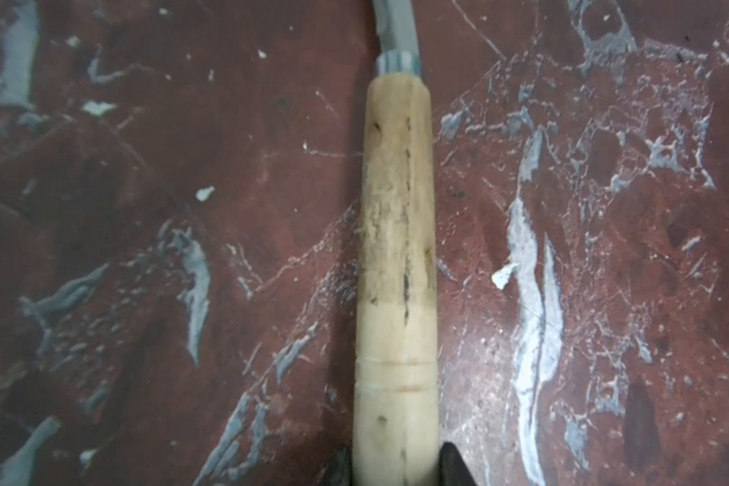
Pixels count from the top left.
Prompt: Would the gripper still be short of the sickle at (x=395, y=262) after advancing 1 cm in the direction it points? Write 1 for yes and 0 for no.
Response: 1

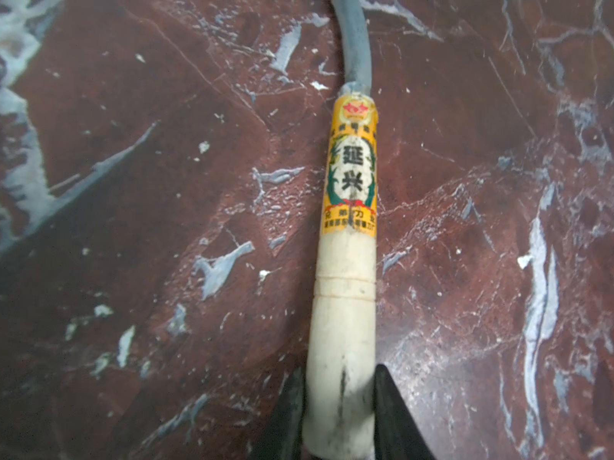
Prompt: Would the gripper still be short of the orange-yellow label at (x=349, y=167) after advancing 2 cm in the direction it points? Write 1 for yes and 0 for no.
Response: 1

